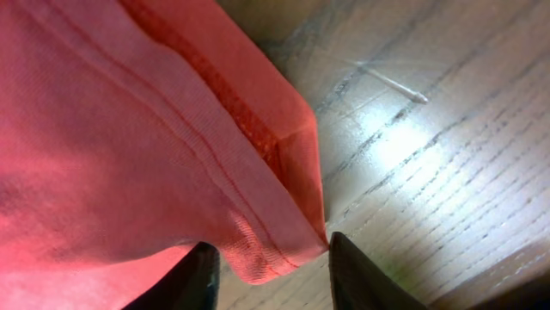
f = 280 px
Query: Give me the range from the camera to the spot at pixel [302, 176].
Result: 0.085m.
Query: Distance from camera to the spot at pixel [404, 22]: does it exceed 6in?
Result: No.
